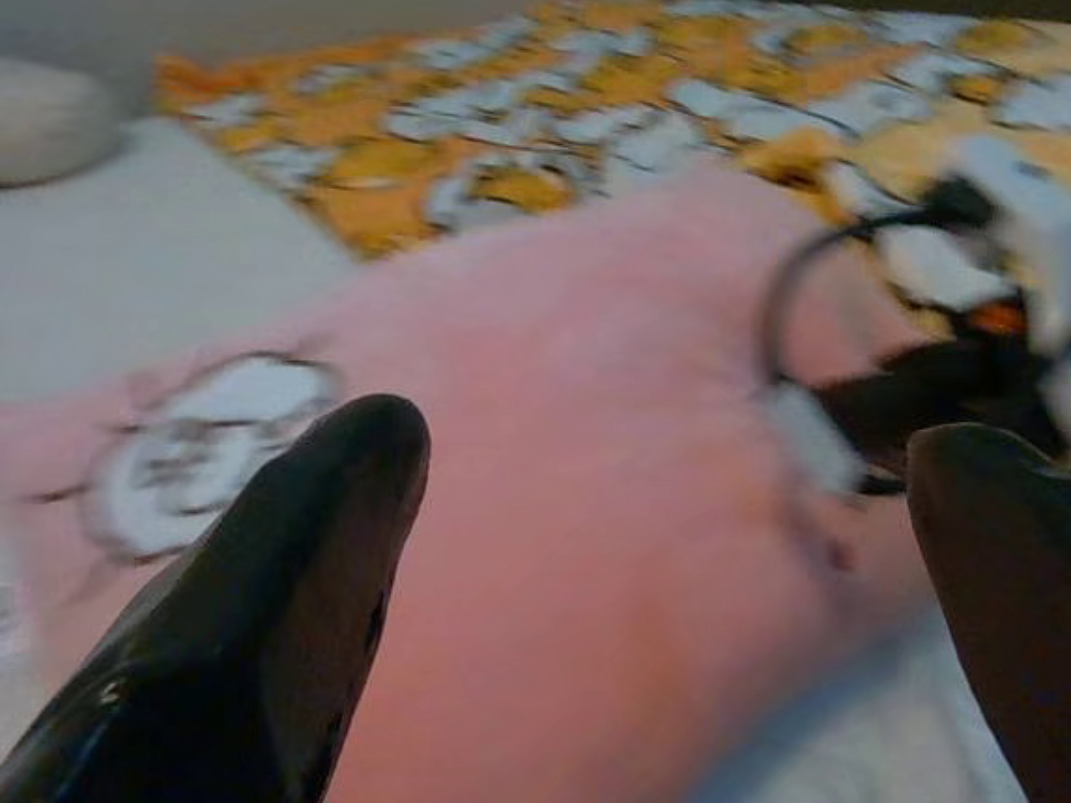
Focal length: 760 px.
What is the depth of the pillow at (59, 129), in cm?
94.3
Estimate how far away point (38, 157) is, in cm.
88.0
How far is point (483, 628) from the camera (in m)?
0.210
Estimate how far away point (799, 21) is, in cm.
98.6
